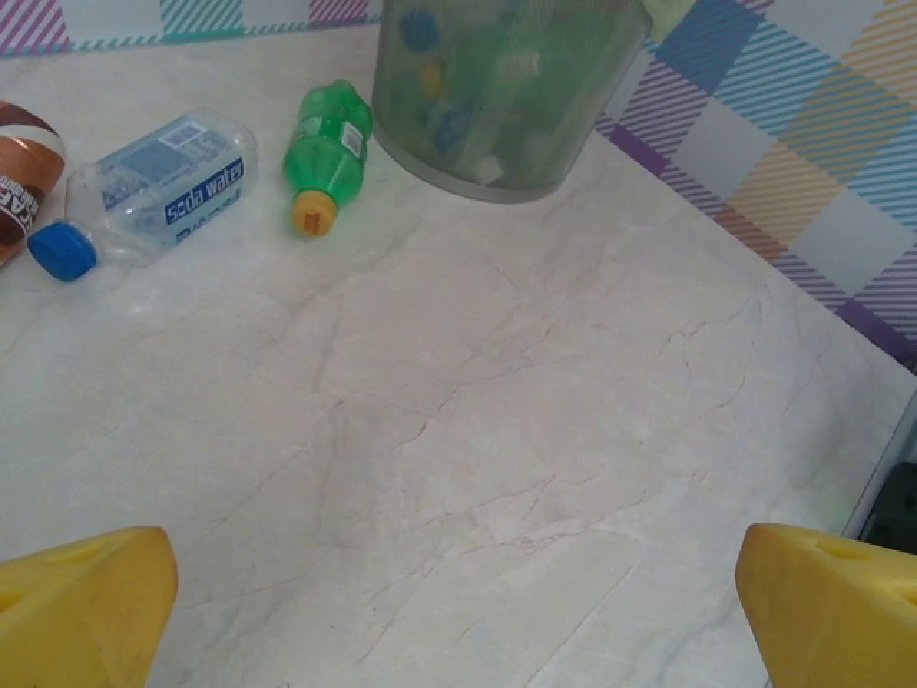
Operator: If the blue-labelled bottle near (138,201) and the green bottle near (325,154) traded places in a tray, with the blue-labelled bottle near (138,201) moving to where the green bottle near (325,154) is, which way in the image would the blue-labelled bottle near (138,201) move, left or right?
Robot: Right.
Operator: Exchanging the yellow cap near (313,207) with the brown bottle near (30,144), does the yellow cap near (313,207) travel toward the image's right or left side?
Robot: Left.
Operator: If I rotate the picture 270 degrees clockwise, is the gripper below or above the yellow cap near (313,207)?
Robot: Above.
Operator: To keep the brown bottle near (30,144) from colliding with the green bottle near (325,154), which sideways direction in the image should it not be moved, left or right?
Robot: Right.
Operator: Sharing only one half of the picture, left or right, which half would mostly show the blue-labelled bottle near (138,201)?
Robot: Left.
